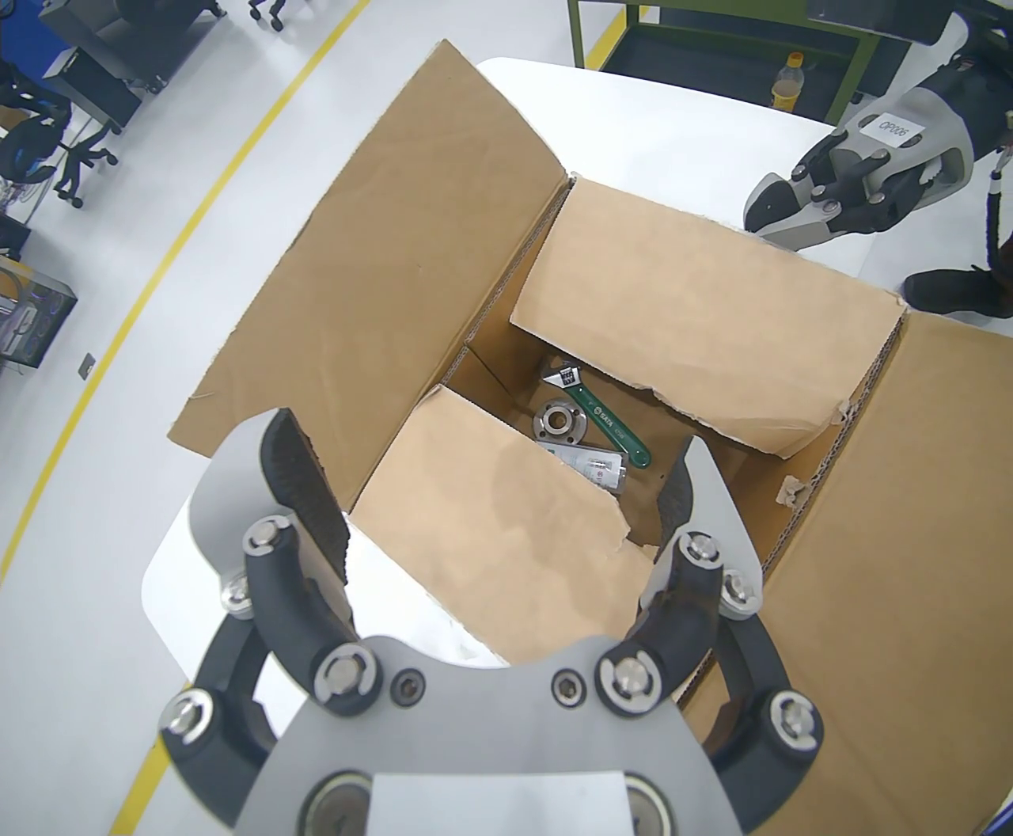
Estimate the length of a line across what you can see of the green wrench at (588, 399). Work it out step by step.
Actual span ≈ 14.4 cm
Edge pixels: (549, 362), (650, 458)
Apparent span = sqrt((650 - 549)^2 + (458 - 362)^2) = 139 px
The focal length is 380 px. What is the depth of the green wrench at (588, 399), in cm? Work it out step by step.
Distance from the camera = focal length * actual span / apparent span = 380 * 14.4 / 139 = 39.4 cm
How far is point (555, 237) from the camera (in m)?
0.289
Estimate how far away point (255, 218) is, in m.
1.609
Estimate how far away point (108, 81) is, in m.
2.115
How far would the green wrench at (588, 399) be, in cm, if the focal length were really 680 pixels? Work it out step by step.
Distance from the camera = focal length * actual span / apparent span = 680 * 14.4 / 139 = 70.4 cm
